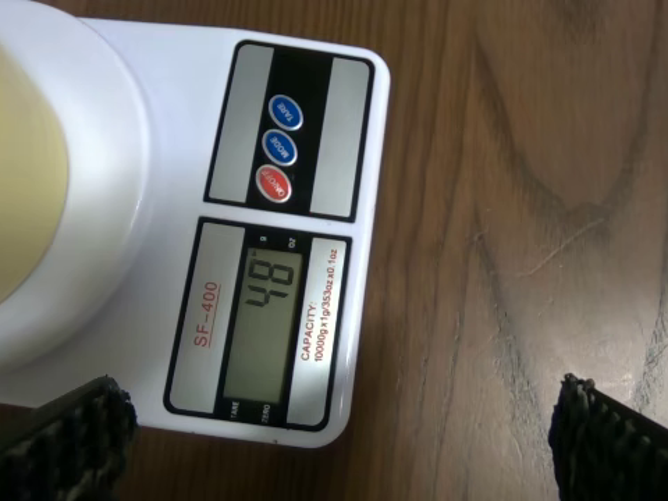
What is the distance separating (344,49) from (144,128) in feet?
0.27

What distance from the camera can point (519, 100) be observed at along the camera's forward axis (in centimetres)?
18.6

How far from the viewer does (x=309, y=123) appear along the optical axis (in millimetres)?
173

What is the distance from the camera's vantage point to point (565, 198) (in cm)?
17.6

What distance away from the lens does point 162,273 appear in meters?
0.16

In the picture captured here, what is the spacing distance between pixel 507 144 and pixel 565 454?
12.6 centimetres

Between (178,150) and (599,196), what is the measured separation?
16.3 centimetres

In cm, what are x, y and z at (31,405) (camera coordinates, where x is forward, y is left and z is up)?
(15.5, 10.3, -5.3)

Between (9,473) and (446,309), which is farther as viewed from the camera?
(446,309)

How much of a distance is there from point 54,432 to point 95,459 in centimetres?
1.6

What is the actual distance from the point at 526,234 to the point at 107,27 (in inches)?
7.40

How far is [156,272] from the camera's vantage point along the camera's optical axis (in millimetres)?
161

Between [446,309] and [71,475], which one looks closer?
[71,475]

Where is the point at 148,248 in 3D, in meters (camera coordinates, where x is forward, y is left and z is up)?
(0.163, 0.066, 0.001)

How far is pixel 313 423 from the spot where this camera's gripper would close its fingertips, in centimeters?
6.2

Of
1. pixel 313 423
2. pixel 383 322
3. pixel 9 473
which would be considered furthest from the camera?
pixel 383 322

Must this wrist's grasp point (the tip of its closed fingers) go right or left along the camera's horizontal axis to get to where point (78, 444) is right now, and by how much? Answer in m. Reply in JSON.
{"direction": "left", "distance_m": 0.048}

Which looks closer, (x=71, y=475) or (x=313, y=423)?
(x=71, y=475)

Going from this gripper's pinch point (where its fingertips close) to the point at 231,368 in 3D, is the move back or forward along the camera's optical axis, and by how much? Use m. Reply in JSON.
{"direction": "forward", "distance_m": 0.059}

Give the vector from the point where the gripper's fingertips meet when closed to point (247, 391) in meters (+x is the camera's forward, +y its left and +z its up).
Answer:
(0.058, 0.031, -0.014)

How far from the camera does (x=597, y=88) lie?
0.605 feet

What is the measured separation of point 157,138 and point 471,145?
0.403 feet

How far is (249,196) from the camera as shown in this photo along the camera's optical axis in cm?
16.7

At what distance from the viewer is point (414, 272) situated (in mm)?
175

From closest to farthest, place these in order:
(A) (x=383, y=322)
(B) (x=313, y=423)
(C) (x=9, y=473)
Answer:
(C) (x=9, y=473)
(B) (x=313, y=423)
(A) (x=383, y=322)

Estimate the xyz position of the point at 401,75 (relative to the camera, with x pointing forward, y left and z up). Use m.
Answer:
(0.194, -0.029, 0.075)

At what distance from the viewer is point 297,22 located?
0.671ft
